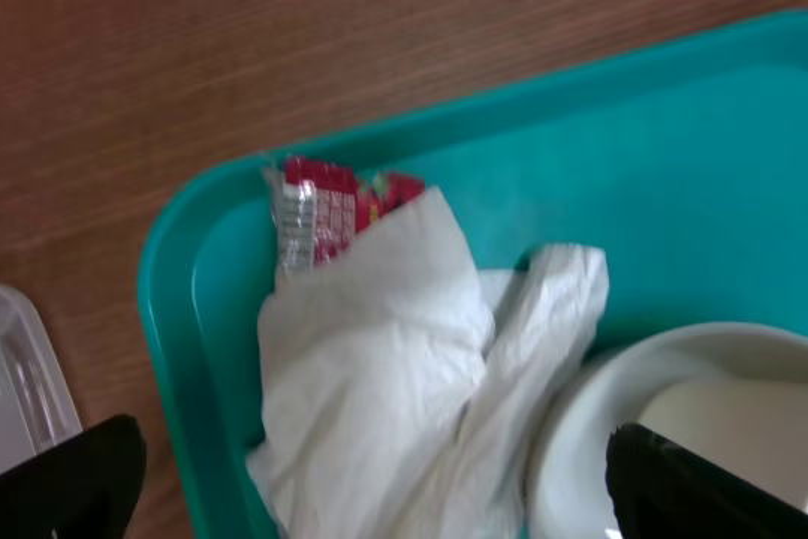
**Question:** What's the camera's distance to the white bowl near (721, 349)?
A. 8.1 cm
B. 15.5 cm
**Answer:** B

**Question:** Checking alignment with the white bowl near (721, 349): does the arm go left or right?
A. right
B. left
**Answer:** A

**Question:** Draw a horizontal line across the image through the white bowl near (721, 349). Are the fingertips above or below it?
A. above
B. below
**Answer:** B

